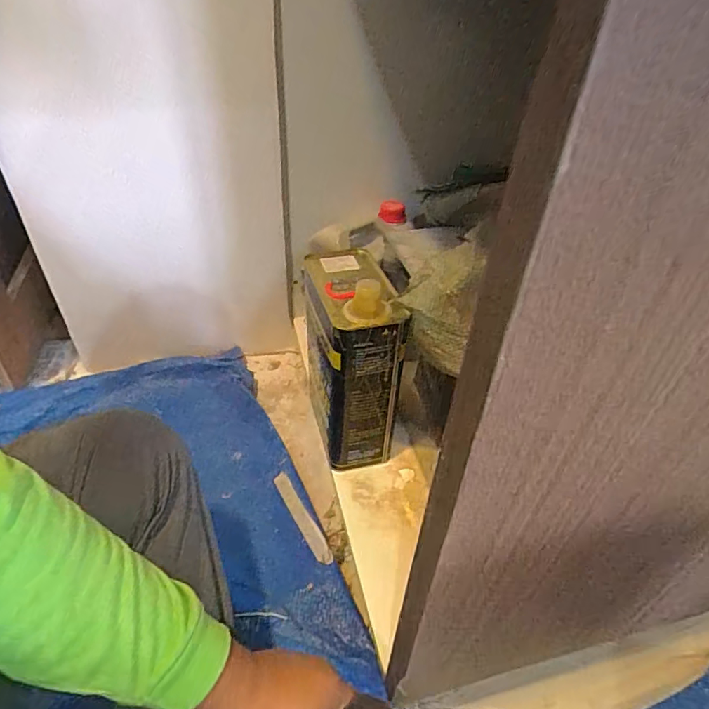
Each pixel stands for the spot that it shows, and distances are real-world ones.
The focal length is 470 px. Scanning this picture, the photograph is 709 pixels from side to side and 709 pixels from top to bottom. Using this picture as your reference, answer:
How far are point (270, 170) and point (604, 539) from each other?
0.71 metres

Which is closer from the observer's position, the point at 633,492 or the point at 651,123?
the point at 651,123

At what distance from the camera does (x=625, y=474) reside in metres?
0.26

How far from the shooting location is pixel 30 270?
2.998 feet

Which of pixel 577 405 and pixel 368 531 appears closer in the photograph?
pixel 577 405

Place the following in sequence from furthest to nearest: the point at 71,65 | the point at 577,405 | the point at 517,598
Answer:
the point at 71,65 → the point at 517,598 → the point at 577,405

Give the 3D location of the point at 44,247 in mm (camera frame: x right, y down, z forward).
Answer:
(-544, -188, 828)

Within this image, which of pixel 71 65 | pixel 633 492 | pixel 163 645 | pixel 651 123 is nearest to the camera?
pixel 651 123

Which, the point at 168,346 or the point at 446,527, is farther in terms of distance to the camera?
the point at 168,346

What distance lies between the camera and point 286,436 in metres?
0.85

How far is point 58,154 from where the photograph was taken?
759 millimetres

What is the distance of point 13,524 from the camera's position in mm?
273

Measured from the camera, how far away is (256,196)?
0.83 metres

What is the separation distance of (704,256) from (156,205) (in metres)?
0.85

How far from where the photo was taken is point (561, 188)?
134mm

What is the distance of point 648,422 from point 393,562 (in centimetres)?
39.0

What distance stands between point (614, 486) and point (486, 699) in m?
0.43

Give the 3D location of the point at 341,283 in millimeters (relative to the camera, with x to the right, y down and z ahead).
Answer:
(-15, -83, 549)

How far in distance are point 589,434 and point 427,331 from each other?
0.808 ft

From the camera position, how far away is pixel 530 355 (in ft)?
0.58

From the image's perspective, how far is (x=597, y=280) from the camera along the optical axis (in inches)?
6.37

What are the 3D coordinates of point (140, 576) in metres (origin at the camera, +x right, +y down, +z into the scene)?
(-0.150, 0.156, 0.332)

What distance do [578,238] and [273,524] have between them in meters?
0.64
